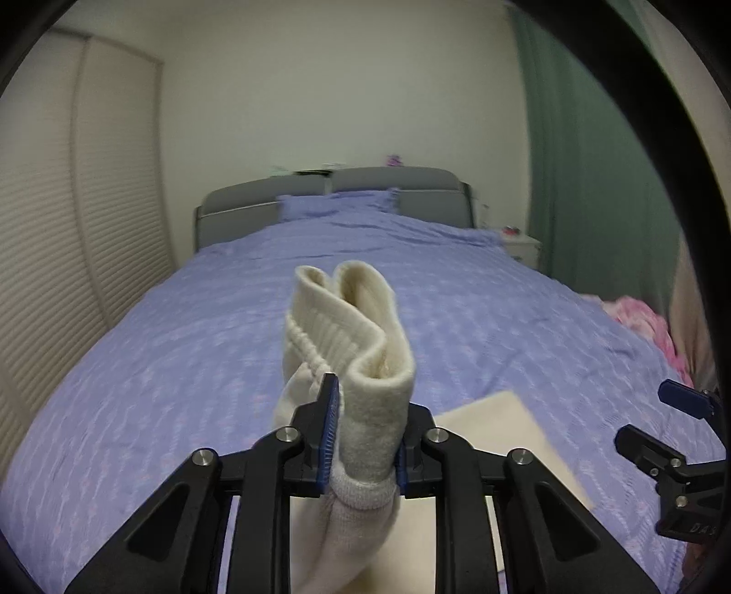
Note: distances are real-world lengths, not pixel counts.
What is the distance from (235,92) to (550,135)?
212.3 cm

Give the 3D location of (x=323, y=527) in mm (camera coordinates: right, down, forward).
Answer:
(-16, 90, 90)

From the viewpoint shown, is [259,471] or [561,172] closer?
[259,471]

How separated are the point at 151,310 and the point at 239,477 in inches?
40.61

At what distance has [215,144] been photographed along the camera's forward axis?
150.4cm

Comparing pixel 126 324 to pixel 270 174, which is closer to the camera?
pixel 126 324

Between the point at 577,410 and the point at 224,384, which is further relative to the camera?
the point at 224,384

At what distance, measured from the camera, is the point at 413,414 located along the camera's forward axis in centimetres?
9.0

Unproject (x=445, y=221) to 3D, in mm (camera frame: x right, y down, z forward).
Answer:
(494, -520, 1538)

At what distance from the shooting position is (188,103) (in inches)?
51.78

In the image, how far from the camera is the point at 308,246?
3.893ft

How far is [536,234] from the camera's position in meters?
1.676

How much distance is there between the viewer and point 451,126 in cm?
156.4

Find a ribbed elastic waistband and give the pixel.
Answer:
(347, 338)

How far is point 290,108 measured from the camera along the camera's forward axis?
1471 mm

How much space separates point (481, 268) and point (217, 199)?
5.151ft

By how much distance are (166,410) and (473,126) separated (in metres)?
2.209

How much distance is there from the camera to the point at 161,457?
12.49 inches
